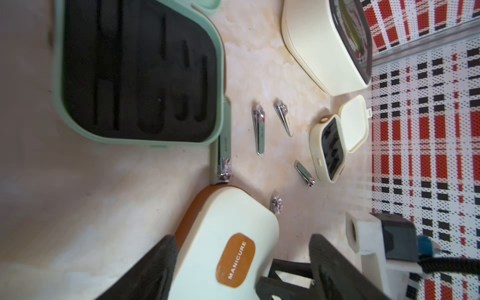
1. up or down, end-effector frame, gripper line to the mint green case located at (194,15), how far
1. 118 mm up
2. 118 mm down
1. 118 mm up
2. Along the line the hand is pointing, how far ahead of the fingertips does the mint green case located at (194,15) lie?
1. 50 mm
2. 33 mm
3. 74 mm
4. 110 mm
4. 110 mm
3. If the gripper were to line up with the mint green case located at (194,15), would it shift left or right?
1. right
2. left
2. left
